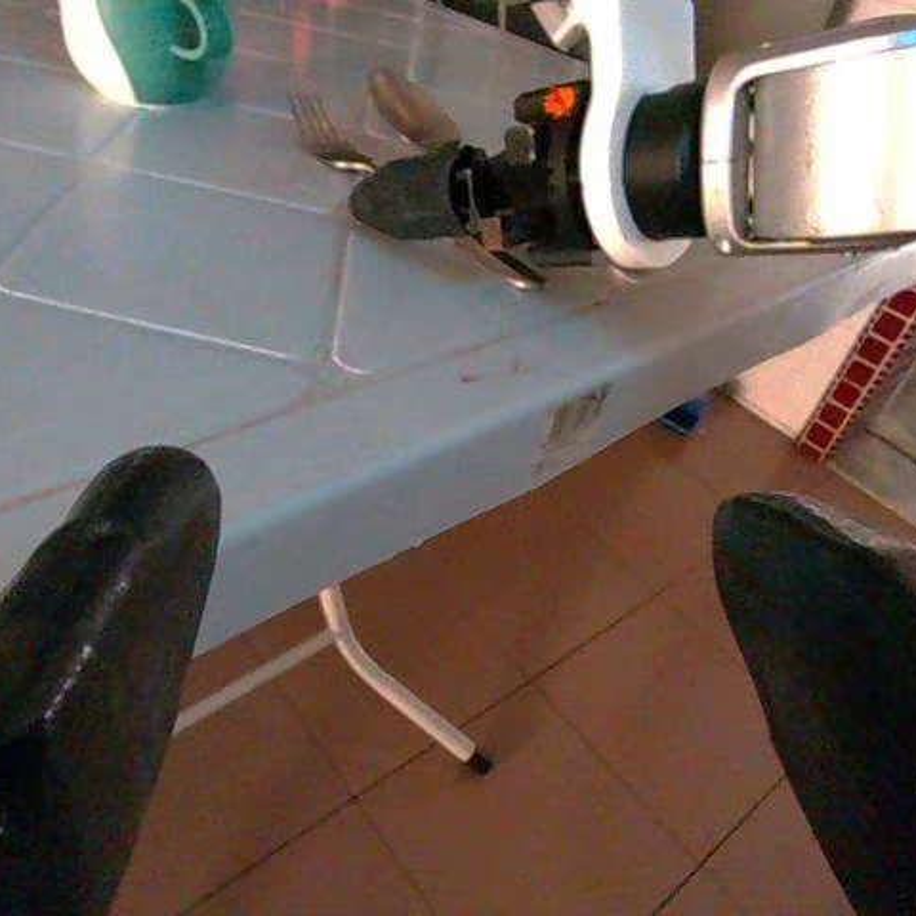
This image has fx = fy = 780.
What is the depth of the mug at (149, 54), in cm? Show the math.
Actual size ≈ 7.5 cm
Edges: (69, 54), (229, 54)
Size in pixels = 229 - 69 = 160 px
Depth = focal length · actual size / size in pixels = 780 · 7.5 / 160 = 36.6 cm
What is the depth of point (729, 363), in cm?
28.8
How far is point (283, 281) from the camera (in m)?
0.254
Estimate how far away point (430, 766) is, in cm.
88.6
